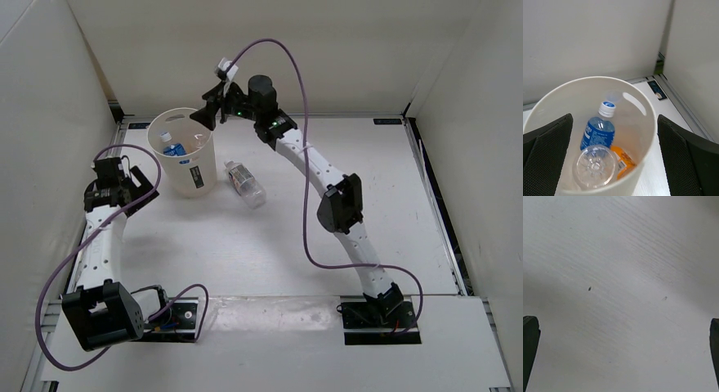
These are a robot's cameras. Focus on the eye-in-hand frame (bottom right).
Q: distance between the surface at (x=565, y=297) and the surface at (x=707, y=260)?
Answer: approximately 141mm
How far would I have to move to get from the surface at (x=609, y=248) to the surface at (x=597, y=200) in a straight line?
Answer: approximately 43mm
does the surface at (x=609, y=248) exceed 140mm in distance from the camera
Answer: yes
